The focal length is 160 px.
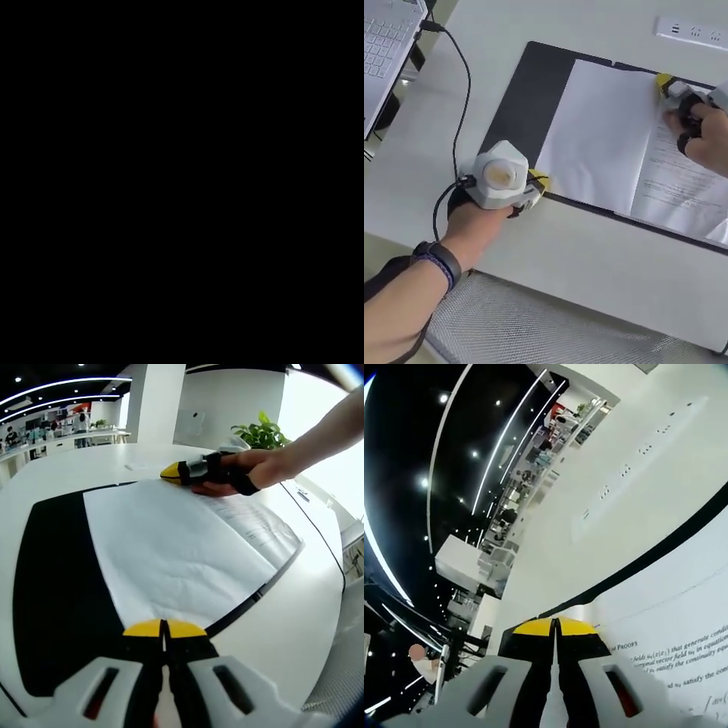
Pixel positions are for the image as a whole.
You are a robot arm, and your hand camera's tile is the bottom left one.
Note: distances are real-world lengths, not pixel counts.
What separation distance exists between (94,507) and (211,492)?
8.42 inches

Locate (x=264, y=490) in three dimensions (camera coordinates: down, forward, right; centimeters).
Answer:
(-20.6, 52.0, 31.4)

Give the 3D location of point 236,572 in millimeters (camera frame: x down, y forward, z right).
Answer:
(30, 176, 64)

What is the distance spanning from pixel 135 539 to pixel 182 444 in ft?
11.970

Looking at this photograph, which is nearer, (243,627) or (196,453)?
(243,627)

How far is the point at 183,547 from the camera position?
190mm

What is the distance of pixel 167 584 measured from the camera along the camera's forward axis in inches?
5.91

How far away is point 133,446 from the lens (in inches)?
28.55

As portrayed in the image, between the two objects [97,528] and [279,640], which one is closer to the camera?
[279,640]

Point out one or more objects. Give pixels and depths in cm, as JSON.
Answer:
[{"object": "plant", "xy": [259, 435], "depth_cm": 62.8}]

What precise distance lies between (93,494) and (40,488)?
18.0cm

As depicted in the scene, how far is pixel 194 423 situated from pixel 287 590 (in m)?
3.501

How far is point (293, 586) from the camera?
18.7 cm

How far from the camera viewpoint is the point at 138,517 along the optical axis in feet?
0.724

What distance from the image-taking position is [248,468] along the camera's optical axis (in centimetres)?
23.2

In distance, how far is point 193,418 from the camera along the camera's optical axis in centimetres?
253.6

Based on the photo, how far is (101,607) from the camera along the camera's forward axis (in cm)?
11.9

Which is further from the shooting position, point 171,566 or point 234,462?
point 234,462
